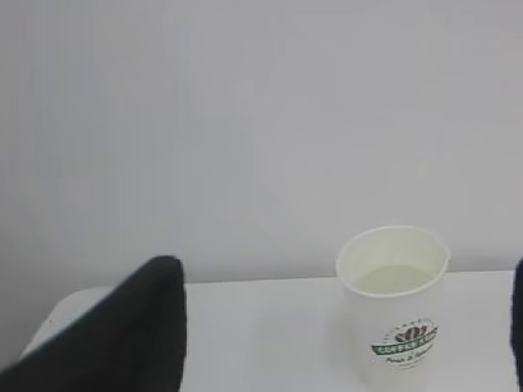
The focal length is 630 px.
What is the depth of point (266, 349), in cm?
56.0
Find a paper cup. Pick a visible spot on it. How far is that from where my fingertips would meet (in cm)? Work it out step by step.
Where the fingertips would meet: at (348, 301), depth ≈ 12.0 cm
Paper cup: at (395, 312), depth ≈ 44.3 cm
Ahead = object depth − fingertip depth = 44.3 − 12.0 = 32.3 cm
Right of the fingertips ≈ 3.9 cm
Down from the fingertips ≈ 9.2 cm
Total distance = √(ahead² + right² + down²) = √(32.3² + 3.9² + 9.2²) = 33.8 cm
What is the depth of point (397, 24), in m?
0.540
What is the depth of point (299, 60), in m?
0.560
